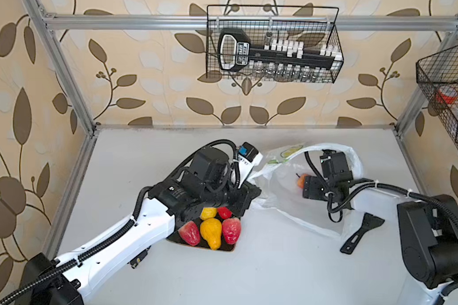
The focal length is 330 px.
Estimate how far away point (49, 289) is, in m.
0.48
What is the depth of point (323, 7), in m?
0.92
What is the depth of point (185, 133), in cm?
122.9
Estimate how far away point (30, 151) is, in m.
0.92
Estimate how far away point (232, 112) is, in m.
1.21
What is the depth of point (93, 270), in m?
0.44
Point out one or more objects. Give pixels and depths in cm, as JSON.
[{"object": "black socket tool set", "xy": [289, 59], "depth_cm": 83.8}, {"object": "red item in basket", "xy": [446, 95], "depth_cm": 89.2}, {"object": "rear wire basket", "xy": [236, 49], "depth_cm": 85.0}]
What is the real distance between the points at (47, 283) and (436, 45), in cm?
117.7
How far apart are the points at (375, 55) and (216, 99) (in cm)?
53.7
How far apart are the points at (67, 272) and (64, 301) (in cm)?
4.0
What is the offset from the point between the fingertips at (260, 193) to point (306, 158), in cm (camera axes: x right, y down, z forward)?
12.2, -8.5, 5.5
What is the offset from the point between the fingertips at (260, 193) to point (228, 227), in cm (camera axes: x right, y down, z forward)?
-7.3, 10.9, 14.5
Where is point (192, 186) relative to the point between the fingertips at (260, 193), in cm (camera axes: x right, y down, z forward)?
-14.2, -3.1, -16.8
